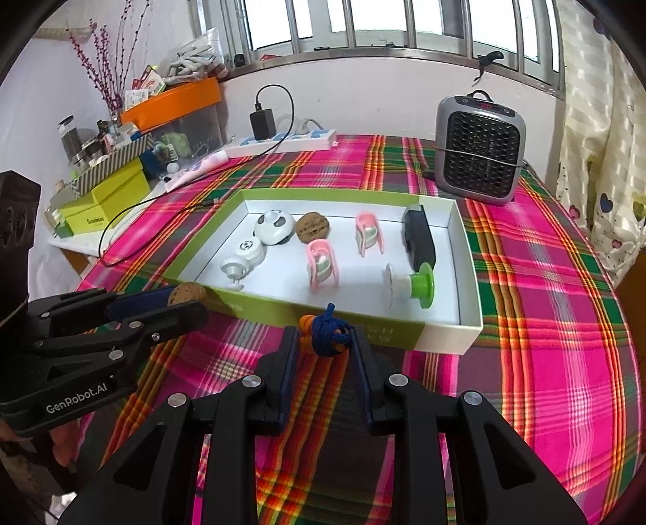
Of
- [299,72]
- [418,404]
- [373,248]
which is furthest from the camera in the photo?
[299,72]

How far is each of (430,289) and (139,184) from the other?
58.4 centimetres

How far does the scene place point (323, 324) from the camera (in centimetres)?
11.8

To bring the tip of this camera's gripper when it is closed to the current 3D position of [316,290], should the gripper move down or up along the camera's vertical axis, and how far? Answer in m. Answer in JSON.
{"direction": "up", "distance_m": 0.021}

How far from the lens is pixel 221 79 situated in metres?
0.498

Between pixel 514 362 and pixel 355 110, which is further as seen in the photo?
pixel 355 110

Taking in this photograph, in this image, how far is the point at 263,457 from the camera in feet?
0.374

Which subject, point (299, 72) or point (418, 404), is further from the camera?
point (299, 72)

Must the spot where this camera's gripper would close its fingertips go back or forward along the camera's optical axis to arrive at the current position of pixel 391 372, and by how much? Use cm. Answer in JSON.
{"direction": "back", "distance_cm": 4.6}

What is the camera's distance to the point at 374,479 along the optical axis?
99 millimetres

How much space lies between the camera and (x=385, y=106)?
0.480 meters

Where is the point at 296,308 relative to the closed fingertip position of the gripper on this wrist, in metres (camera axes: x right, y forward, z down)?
(-0.016, 0.021, -0.013)

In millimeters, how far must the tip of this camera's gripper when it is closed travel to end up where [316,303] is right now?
62

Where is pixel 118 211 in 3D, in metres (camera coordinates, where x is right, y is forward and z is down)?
(-0.420, 0.379, -0.123)

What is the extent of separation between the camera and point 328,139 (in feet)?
1.398

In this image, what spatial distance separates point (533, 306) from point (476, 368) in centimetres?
9.0

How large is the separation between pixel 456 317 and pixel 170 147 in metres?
0.671

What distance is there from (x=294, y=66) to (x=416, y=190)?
464 mm

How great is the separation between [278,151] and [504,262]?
445mm

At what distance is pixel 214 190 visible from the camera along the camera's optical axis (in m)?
0.373

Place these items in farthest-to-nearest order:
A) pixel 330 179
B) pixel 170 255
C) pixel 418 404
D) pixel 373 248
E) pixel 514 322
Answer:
1. pixel 330 179
2. pixel 170 255
3. pixel 373 248
4. pixel 514 322
5. pixel 418 404

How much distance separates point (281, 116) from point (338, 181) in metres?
0.386

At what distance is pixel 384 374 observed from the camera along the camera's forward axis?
8.3 cm

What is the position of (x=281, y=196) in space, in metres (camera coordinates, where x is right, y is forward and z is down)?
(-0.044, 0.266, -0.083)

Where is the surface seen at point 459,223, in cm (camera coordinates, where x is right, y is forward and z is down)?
(12.2, 19.3, -4.2)

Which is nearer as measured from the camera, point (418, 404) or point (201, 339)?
point (418, 404)

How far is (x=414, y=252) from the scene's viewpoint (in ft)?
0.620
